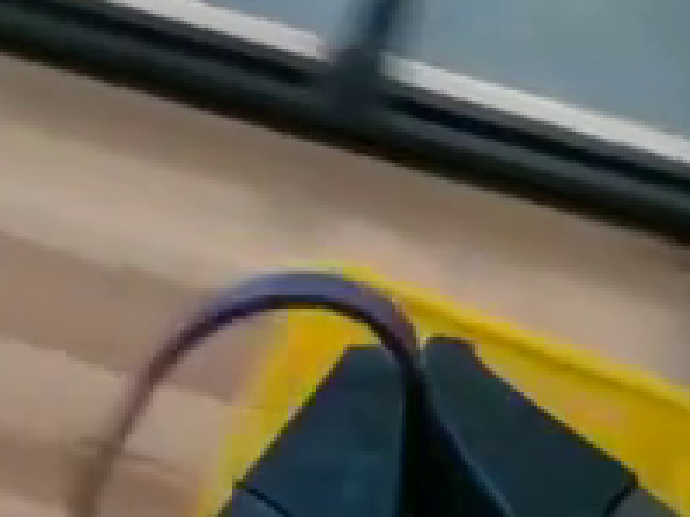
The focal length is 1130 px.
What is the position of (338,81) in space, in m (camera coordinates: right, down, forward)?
(-0.002, -0.058, 0.366)

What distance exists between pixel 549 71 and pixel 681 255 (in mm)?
1138

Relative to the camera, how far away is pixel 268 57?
1.251 feet

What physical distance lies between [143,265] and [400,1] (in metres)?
0.12

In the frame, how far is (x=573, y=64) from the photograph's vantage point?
4.905ft

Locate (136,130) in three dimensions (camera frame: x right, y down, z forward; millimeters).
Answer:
(-71, -44, 380)

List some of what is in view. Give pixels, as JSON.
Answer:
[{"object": "yellow basket", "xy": [618, 425]}, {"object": "thin dark rubber band", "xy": [168, 369]}]

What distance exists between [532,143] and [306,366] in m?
0.13

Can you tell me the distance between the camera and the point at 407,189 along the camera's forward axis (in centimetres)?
38.2

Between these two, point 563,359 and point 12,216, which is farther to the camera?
point 12,216

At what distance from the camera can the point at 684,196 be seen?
37.8 centimetres

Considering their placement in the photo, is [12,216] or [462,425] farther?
[12,216]

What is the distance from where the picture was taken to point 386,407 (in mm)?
88

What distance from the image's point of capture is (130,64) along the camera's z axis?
1.245 ft

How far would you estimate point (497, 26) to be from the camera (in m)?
1.51

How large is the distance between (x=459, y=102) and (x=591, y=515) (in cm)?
31.6

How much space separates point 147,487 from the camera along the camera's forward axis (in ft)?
1.08
